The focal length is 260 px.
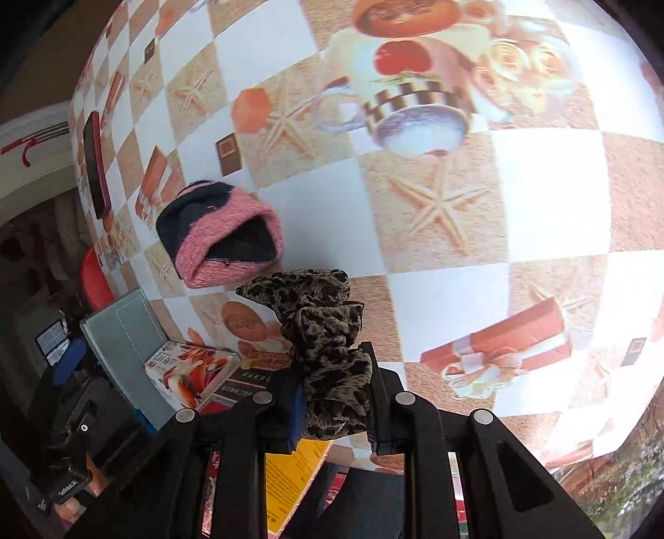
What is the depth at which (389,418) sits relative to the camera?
7.2cm

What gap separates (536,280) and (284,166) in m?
0.148

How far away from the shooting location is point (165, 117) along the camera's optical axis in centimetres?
14.2

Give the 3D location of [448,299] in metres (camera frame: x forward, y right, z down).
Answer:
(0.127, 0.061, 0.009)

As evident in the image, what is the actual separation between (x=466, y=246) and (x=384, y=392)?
0.078 meters

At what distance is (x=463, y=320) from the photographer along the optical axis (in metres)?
0.129

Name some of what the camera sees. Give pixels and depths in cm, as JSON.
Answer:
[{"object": "leopard-print scrunchie", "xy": [328, 344], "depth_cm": 10.2}]

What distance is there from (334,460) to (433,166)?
31.6cm

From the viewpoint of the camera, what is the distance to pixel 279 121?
4.59 inches

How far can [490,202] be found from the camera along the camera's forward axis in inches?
3.82

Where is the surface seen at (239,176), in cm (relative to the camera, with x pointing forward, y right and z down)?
(14.2, -6.0, -6.7)

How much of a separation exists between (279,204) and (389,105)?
82 millimetres

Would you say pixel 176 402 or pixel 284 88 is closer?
pixel 284 88

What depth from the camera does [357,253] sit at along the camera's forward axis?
136mm

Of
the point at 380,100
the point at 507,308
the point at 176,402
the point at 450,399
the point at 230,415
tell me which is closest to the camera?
the point at 230,415

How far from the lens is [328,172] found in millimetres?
121

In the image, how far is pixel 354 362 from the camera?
0.096 metres

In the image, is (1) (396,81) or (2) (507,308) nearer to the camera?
(1) (396,81)
